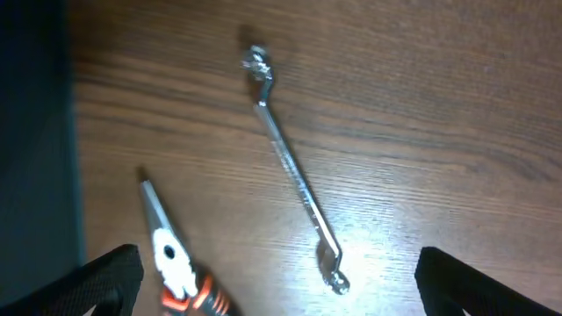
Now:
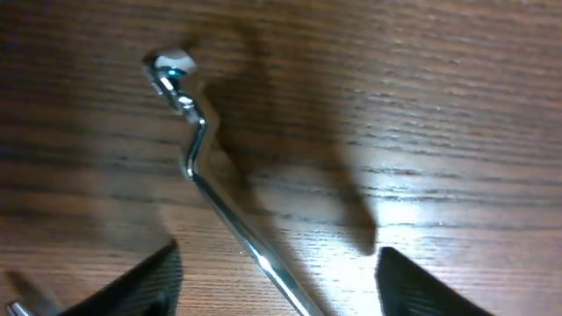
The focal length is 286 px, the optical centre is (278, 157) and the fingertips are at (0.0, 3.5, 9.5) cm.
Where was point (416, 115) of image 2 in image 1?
[369, 88]
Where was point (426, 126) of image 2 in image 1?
[375, 95]
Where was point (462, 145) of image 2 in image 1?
[395, 107]
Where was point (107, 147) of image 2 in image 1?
[211, 93]
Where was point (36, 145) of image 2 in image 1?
[176, 90]
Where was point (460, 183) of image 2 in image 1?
[394, 128]
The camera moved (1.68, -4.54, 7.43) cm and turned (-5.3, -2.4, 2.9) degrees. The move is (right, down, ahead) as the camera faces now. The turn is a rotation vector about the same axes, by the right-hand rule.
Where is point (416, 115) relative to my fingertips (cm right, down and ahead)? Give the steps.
Match in image 1: (369, 88)
Lens distortion: small
Without the rotation = (369, 88) rotated by (5.3, 2.4, -2.9) degrees = (381, 53)
Parallax in y = 53 - 115 = -62 px
Pixels from centre = 53 - 157 = -104 px
Depth = (focal length * move down - pixels from centre * move ahead) / parallax = (286 * (-4.54) - (-104) * 7.43) / (-62) = (-1298.44 - (-772.72)) / (-62) = -525.72 / (-62) = 8.5 cm
Right of the camera = (x - centre x) * depth / focal length = (416 - 278) * 8.5 / 286 = 4.1 cm
Down from the camera = (y - centre y) * depth / focal length = (115 - 157) * 8.5 / 286 = -1.2 cm
Offset = (right, down, depth) - fingertips = (4.1, -1.2, 8.5) - (0.0, 3.5, 9.5) = (4.1, -4.7, -1.0) cm
Between the fingers? no
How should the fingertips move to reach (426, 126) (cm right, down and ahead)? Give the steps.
Match in image 1: (375, 95)
Lens distortion: small
Without the rotation = (375, 95) rotated by (5.3, 2.4, -2.9) degrees = (387, 60)
Parallax in y = 60 - 126 = -66 px
Pixels from centre = 60 - 157 = -97 px
Depth = (focal length * move down - pixels from centre * move ahead) / parallax = (286 * (-4.54) - (-97) * 7.43) / (-66) = (-1298.44 - (-720.71)) / (-66) = -577.73 / (-66) = 8.8 cm
Right of the camera = (x - centre x) * depth / focal length = (426 - 278) * 8.8 / 286 = 4.6 cm
Down from the camera = (y - centre y) * depth / focal length = (126 - 157) * 8.8 / 286 = -1.0 cm
Offset = (right, down, depth) - fingertips = (4.6, -1.0, 8.8) - (0.0, 3.5, 9.5) = (4.6, -4.5, -0.7) cm
Between the fingers? no
